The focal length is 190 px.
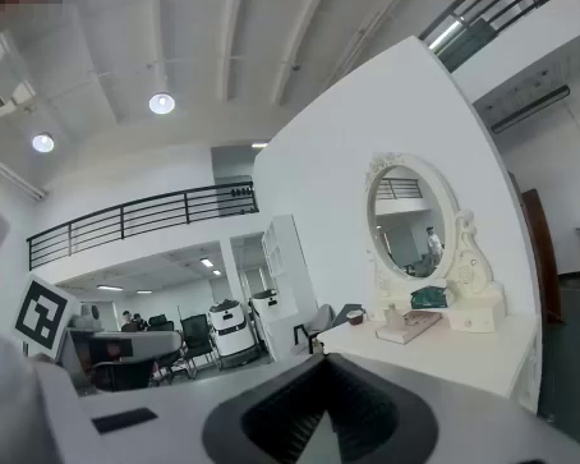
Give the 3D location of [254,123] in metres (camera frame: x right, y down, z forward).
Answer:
(-0.970, -2.780, 4.774)

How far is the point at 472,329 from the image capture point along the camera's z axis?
0.404 m

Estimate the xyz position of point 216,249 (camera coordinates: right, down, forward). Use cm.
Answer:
(-163.3, 37.3, 426.8)

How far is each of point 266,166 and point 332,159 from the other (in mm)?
2003

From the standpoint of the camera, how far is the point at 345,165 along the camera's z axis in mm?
1196

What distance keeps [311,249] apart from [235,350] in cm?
220.5

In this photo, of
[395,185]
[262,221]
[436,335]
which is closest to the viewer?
[436,335]

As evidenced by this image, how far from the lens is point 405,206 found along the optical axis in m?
0.818

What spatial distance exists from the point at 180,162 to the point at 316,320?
14.794 feet

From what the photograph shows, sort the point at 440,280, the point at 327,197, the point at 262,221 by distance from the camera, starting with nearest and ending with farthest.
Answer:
the point at 440,280 → the point at 327,197 → the point at 262,221

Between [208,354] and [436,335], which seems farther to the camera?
[208,354]

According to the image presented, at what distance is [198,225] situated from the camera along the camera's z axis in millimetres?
3876

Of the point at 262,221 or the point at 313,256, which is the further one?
the point at 262,221

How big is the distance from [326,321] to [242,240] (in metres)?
2.943

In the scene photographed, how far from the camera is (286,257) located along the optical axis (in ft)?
7.199

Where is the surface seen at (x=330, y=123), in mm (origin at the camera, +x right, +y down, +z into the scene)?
(262, -792, 1296)

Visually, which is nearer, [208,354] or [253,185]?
[208,354]

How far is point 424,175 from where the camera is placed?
25.73 inches

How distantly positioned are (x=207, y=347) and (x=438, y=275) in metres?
3.463

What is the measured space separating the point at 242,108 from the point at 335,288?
5269 millimetres

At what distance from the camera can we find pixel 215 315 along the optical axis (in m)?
2.904

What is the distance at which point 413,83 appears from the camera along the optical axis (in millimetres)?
644

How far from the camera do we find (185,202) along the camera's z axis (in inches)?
157.07
